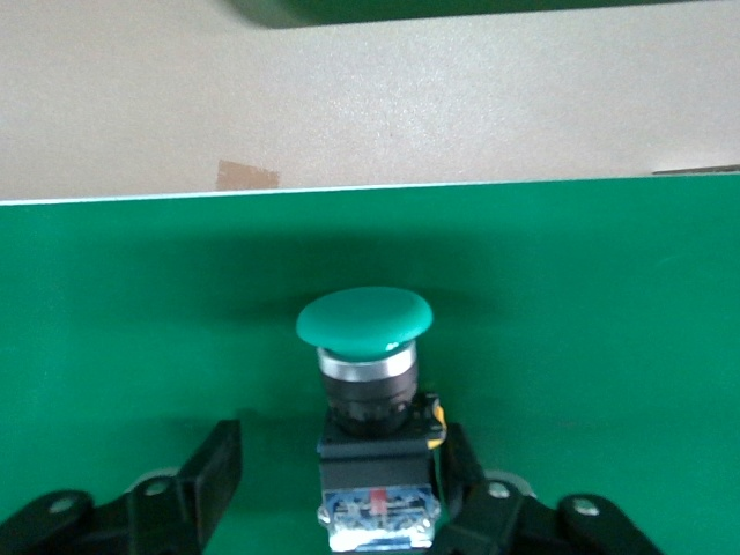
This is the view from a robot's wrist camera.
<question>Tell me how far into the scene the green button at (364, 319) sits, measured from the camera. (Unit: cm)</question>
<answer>12.3 cm</answer>
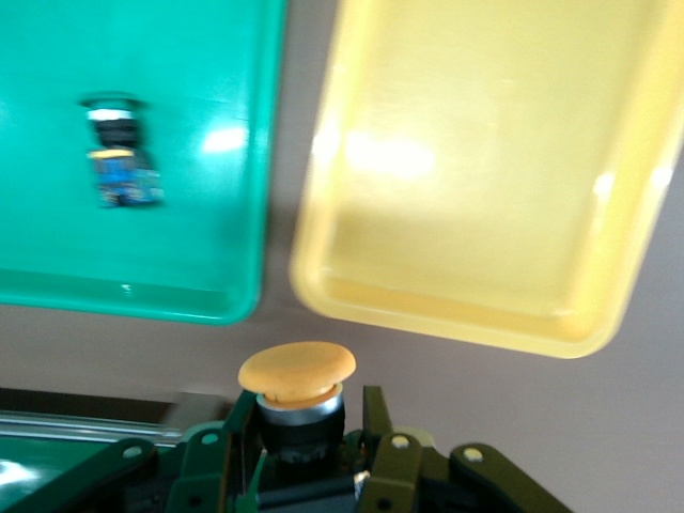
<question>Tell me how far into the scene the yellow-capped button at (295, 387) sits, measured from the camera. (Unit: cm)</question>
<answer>13.3 cm</answer>
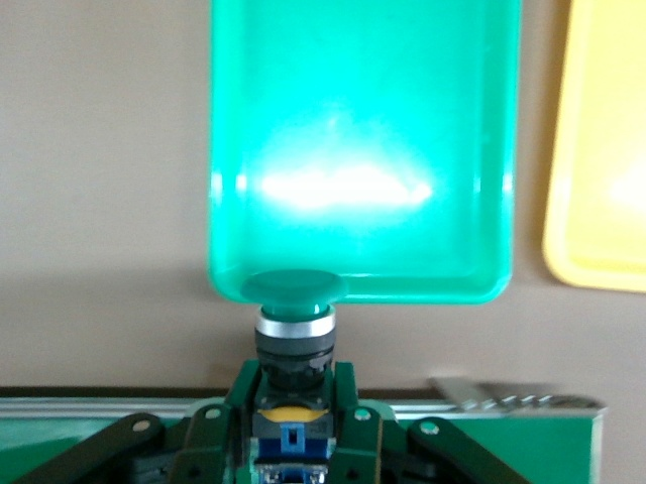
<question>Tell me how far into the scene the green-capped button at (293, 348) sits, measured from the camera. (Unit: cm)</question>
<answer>13.1 cm</answer>
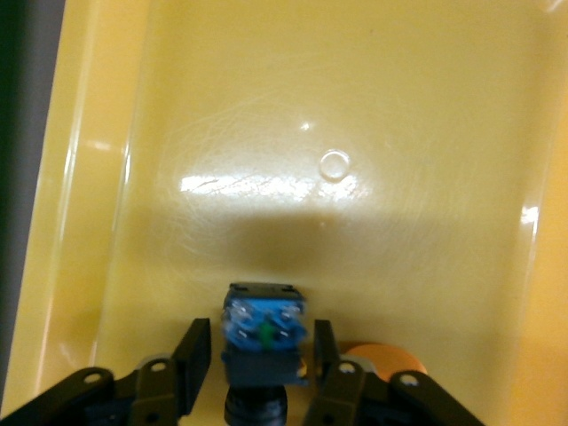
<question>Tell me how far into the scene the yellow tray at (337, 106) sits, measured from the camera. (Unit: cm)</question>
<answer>17.7 cm</answer>
